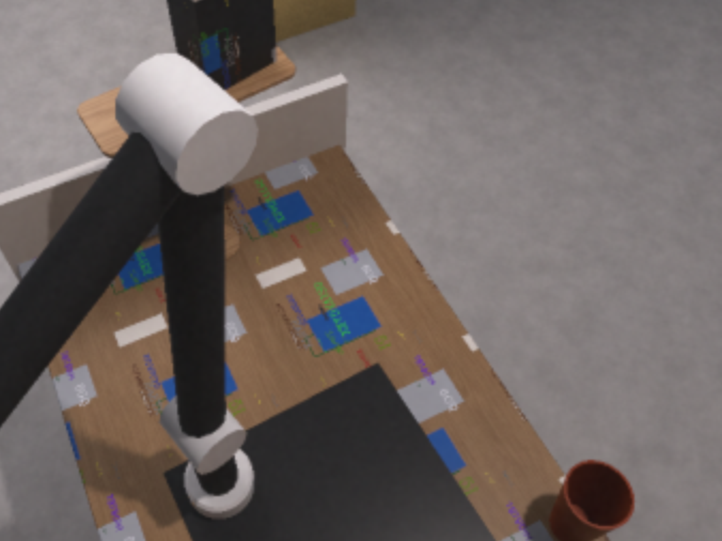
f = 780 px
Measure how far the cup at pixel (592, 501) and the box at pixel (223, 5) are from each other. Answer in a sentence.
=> The actual distance between the cup at pixel (592, 501) and the box at pixel (223, 5) is close to 69.1cm.
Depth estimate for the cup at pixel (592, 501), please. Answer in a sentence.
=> From the viewpoint of this photo, the cup at pixel (592, 501) is 94.0cm away.
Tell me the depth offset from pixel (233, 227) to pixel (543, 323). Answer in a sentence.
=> The additional distance from the camera to pixel (543, 323), beyond pixel (233, 227), is 66.6cm.
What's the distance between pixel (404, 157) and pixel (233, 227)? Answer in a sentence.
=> The distance separating pixel (404, 157) and pixel (233, 227) is roughly 100.5cm.
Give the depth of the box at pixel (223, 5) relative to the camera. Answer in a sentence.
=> From the viewpoint of this photo, the box at pixel (223, 5) is 78.9cm away.
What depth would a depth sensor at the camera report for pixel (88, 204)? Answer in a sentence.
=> From the lens, pixel (88, 204) is about 46.5cm away.
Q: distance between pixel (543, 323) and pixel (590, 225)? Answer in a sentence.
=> A straight line from pixel (543, 323) to pixel (590, 225) would be 32.1cm long.
